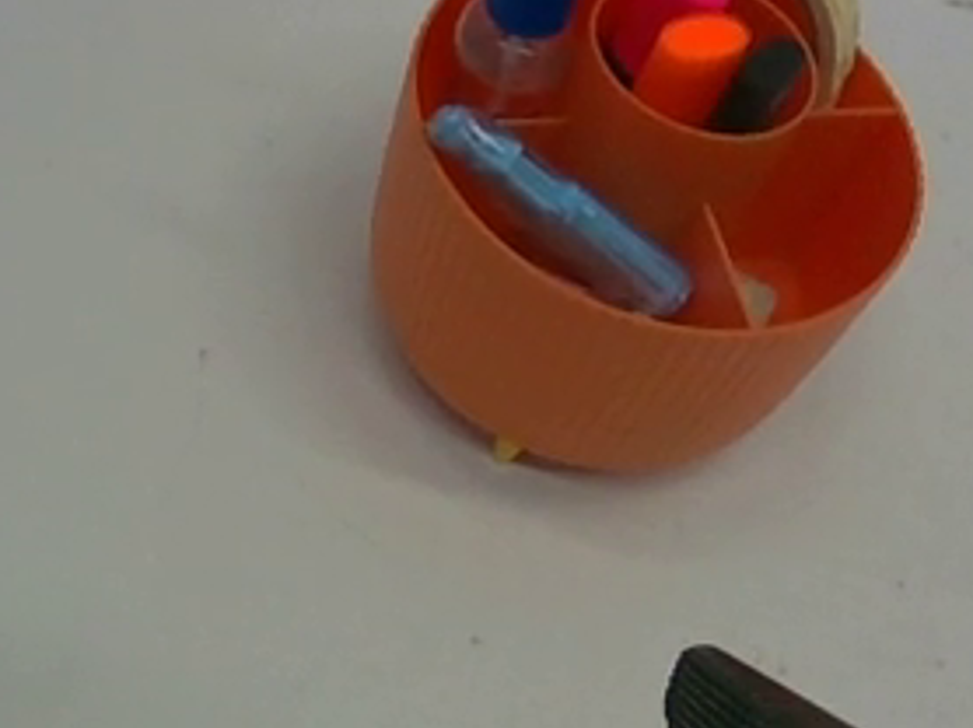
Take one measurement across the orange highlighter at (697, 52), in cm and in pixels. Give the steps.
Physical span ≈ 2.7 cm
Edges: (666, 116), (716, 16)
Span in pixels = sqrt((716 - 666)^2 + (116 - 16)^2) = 112 px
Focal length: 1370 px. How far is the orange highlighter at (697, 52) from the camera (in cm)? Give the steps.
Distance = focal length * physical span / span in pixels = 1370 * 2.7 / 112 = 33.0 cm
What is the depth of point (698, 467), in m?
0.439
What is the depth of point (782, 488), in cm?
44.1
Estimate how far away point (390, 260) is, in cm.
39.7
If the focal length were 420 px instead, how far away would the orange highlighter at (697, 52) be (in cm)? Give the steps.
Distance = focal length * physical span / span in pixels = 420 * 2.7 / 112 = 10.1 cm
